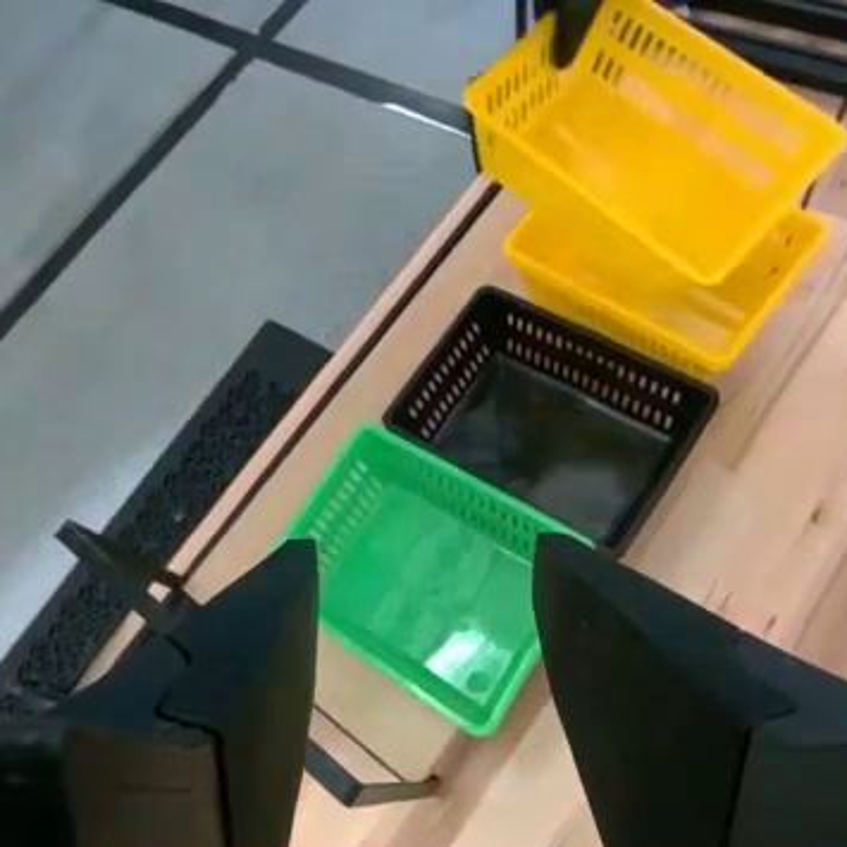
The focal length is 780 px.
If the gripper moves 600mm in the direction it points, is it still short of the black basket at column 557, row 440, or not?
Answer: no
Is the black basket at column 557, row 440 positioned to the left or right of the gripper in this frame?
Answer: right
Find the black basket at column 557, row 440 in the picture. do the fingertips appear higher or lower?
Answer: lower
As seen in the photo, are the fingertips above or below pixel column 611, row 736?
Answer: above
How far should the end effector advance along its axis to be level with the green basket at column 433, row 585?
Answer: 31.1cm
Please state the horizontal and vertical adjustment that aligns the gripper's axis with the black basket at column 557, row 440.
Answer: right: 12.0cm, down: 11.4cm
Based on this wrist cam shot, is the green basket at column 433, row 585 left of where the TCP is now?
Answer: no
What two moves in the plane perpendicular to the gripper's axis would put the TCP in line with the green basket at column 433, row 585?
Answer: right: 3.8cm, down: 18.7cm
